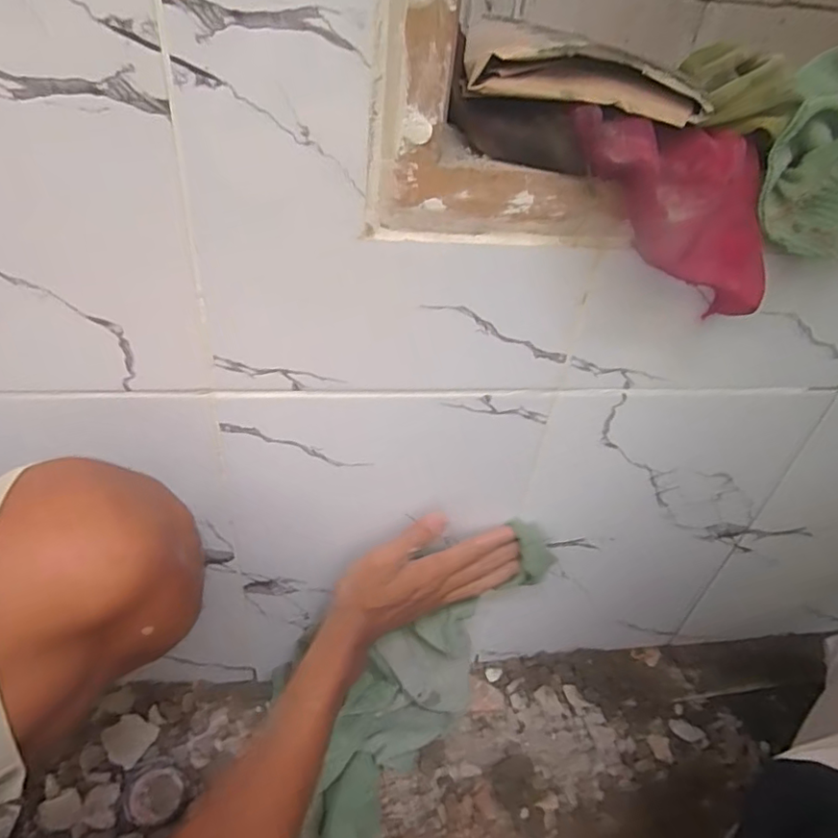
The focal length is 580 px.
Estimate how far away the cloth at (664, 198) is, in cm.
34.5
